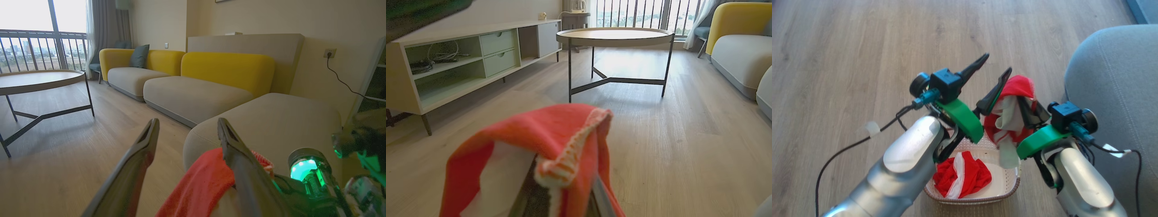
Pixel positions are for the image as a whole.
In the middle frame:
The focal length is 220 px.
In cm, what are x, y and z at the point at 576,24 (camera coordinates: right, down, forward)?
(-3.5, -126.9, 328.2)

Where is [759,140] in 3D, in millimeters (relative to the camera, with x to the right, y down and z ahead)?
(888, 153, 1156)

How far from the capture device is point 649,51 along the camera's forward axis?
3153mm

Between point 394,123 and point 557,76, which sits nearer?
point 394,123

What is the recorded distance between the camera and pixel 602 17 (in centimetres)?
361.7

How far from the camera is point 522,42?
214.9 centimetres

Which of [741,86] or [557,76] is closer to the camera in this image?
[741,86]

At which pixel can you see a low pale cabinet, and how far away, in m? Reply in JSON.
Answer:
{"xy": [476, 56], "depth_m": 1.469}

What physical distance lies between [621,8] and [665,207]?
3341 mm

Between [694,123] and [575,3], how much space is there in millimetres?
2593

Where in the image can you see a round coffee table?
(615,36)

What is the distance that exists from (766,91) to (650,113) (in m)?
0.656

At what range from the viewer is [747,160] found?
1016 millimetres

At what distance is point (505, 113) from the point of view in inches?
56.81

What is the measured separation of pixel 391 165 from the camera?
3.182ft

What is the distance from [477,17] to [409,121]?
3.426 feet

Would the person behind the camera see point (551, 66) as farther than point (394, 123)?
Yes

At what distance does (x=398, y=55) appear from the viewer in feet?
3.082

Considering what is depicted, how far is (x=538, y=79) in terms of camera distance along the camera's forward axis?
82.70 inches
